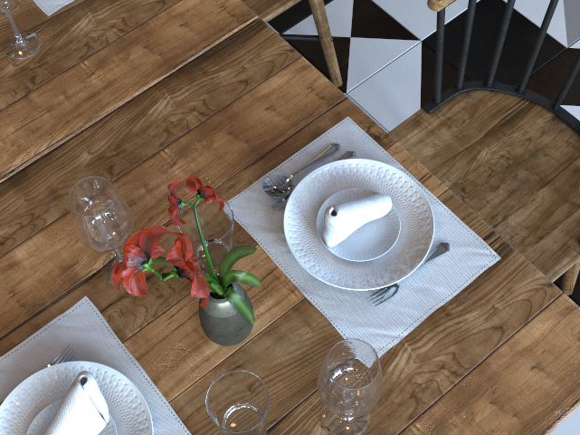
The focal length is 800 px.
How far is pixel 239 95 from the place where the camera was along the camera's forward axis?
1.39 m

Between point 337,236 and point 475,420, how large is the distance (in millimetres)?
320

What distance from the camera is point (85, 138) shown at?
1.36 m

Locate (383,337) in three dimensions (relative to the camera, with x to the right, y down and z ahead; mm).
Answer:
(136, 175, 1170)

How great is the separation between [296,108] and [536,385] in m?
0.59

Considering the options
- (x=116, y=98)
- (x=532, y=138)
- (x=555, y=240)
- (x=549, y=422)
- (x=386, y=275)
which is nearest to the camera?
(x=549, y=422)

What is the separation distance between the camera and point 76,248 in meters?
1.25

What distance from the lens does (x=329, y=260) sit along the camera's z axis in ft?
4.03

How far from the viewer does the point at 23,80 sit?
4.67 ft

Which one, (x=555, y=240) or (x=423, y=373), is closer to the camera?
(x=423, y=373)

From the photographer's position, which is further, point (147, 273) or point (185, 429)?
point (147, 273)

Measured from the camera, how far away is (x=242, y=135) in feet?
4.44

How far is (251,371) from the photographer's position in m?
1.15

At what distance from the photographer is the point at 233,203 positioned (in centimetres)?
129

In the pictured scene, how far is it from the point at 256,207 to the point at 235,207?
0.11 ft

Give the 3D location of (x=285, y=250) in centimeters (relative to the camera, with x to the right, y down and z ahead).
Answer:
(-1, 5, 124)

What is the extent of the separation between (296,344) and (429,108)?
2.44 feet

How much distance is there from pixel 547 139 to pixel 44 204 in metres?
1.02

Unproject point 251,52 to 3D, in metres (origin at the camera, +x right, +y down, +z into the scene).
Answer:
(-0.07, -0.30, 1.44)

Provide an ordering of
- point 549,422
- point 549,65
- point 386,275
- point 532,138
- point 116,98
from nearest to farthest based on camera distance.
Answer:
point 549,422 < point 386,275 < point 116,98 < point 532,138 < point 549,65

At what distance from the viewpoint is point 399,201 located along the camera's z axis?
1278 mm

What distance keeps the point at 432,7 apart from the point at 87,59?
633 millimetres

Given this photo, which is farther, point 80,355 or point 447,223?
point 447,223
